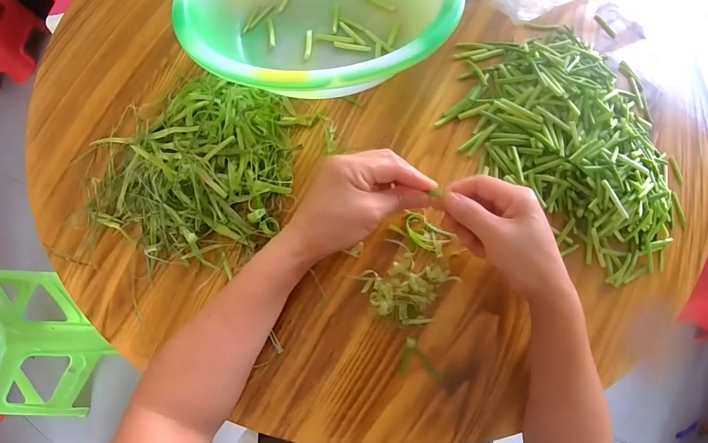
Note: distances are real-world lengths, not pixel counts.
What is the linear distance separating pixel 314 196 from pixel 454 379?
8.03 inches

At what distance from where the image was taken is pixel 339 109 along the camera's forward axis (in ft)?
1.33

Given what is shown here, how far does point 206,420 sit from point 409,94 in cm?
37.6

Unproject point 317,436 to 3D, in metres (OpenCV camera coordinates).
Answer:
(-0.030, 0.191, 0.319)

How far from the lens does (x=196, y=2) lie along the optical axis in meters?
0.36

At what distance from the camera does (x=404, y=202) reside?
32.1 centimetres

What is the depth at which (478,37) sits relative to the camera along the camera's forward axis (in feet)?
1.43

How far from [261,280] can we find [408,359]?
0.15 metres

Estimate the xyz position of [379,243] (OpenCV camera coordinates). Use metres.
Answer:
(0.024, 0.020, 0.369)

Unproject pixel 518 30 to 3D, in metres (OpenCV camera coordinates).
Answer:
(0.214, -0.247, 0.442)

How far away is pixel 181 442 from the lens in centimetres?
25.5

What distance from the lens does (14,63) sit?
1.20 meters

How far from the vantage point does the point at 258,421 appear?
32.5 cm

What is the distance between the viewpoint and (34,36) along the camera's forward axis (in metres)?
1.21

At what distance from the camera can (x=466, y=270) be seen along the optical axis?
35.4cm

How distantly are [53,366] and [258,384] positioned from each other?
2.844 feet

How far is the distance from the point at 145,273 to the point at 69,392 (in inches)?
34.10
